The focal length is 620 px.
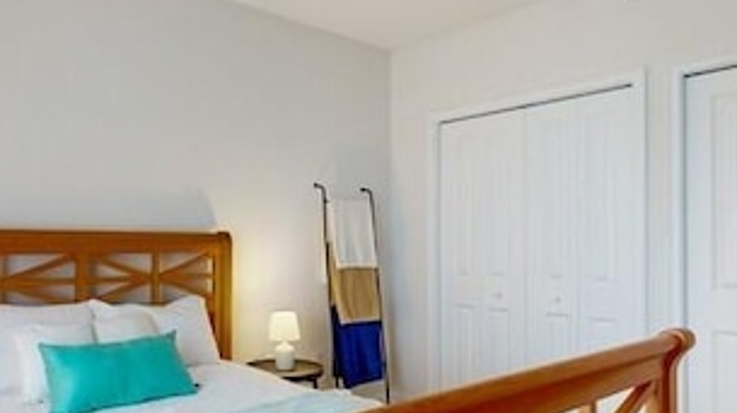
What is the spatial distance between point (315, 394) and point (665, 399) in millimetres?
1193

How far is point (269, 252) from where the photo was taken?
3.63 meters

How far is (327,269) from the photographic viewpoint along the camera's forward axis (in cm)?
384

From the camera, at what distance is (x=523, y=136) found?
383cm

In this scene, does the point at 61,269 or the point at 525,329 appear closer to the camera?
the point at 61,269

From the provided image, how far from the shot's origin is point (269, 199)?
144 inches

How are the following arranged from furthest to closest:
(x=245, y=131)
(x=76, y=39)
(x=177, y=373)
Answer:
(x=245, y=131)
(x=76, y=39)
(x=177, y=373)

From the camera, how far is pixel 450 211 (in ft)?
13.6

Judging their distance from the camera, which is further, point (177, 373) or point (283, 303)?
point (283, 303)

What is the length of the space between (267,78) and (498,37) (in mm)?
1396

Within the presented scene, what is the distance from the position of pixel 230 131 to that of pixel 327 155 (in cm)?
74

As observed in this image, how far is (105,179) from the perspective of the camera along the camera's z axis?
2926mm

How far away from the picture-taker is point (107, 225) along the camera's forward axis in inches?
115

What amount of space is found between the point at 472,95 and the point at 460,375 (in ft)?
5.74

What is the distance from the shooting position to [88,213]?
2.85 metres

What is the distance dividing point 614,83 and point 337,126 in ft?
5.20

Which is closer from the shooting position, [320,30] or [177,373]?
[177,373]

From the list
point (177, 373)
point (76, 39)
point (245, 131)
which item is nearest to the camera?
point (177, 373)

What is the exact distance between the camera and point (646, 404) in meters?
1.76

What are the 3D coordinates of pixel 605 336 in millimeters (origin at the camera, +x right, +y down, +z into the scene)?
(1197, 690, 3421)

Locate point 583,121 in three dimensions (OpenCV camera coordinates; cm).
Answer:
(111, -44, 358)

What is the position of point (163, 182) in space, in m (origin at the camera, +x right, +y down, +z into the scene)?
(-1.09, -0.13, 3.15)

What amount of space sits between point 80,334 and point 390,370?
96.0 inches
